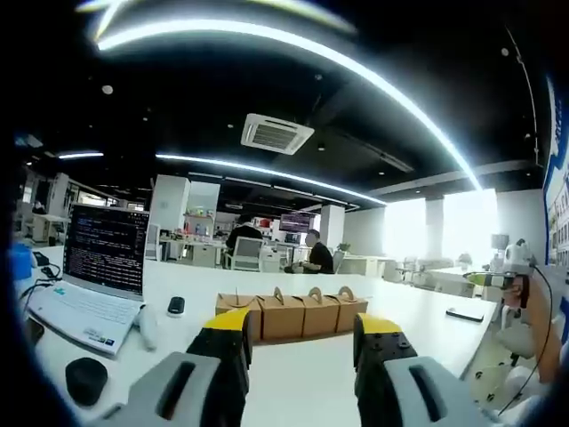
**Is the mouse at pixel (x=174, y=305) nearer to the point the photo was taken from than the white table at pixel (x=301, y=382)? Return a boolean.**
False

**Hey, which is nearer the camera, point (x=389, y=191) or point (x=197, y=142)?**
Point (x=197, y=142)

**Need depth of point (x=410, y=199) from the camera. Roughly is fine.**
Approx. 4.7 m

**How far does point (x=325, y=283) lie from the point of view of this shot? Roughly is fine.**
Approx. 1.1 m

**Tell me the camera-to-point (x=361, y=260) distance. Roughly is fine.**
Approx. 4.5 m

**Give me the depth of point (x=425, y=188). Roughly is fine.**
Approx. 3.9 m

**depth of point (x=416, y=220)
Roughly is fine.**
Approx. 4.4 m

